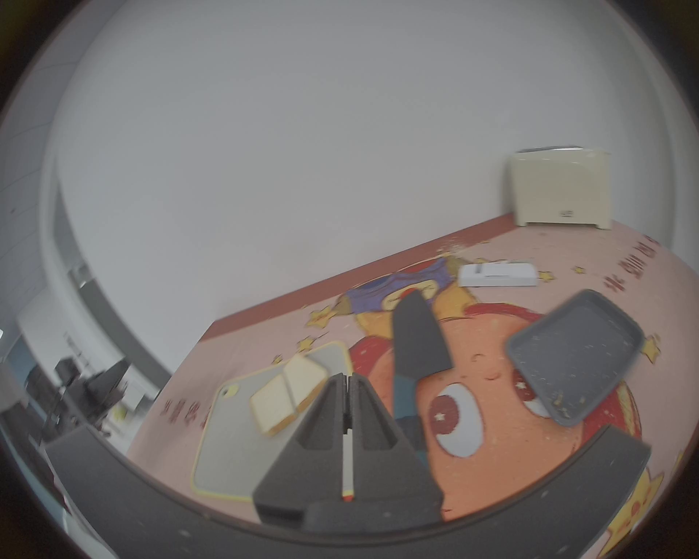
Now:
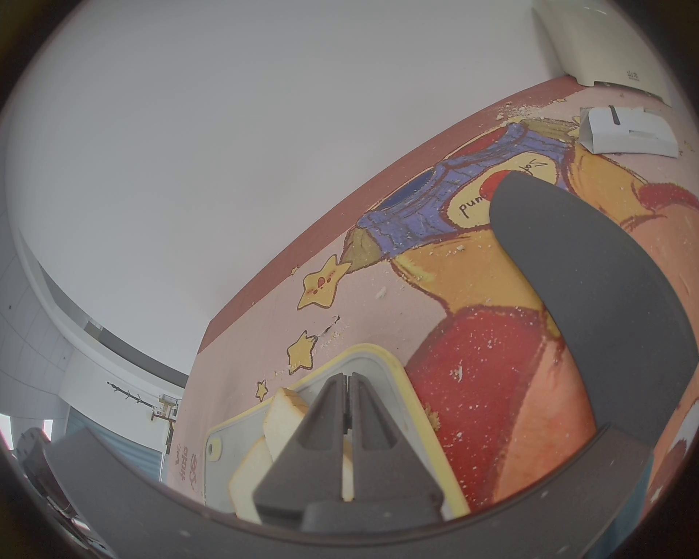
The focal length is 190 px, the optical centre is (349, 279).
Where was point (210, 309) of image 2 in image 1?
[220, 311]
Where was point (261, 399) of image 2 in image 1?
[278, 362]
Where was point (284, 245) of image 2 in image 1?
[298, 287]
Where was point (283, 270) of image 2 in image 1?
[296, 303]
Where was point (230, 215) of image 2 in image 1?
[271, 257]
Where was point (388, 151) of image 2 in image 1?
[375, 254]
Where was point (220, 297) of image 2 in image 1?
[234, 304]
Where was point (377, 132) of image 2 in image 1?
[372, 242]
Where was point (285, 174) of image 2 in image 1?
[315, 249]
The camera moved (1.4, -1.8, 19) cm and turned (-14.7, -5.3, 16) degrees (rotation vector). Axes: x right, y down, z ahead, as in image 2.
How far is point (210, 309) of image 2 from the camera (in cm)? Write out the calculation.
Same point in image 1: (220, 311)
Lens distortion: too large to triangulate
Estimated depth ≈ 44.4 cm
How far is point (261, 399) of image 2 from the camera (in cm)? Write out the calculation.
Same point in image 1: (278, 362)
Lens distortion: too large to triangulate
Estimated depth ≈ 13.6 cm
